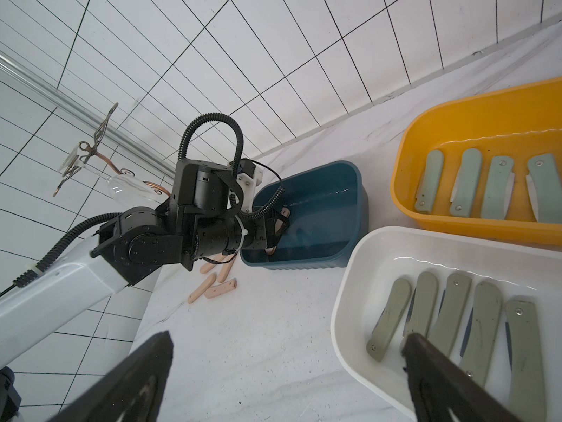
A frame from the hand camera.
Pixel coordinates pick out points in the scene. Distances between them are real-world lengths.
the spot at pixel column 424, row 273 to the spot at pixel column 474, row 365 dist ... 3.7 in
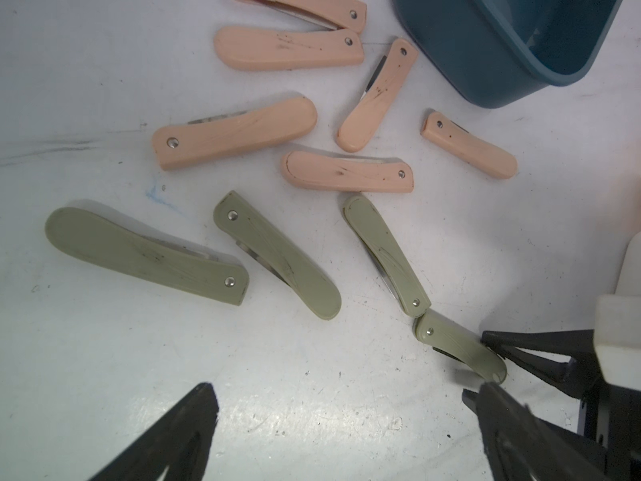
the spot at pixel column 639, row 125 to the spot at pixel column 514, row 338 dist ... 13.1 in
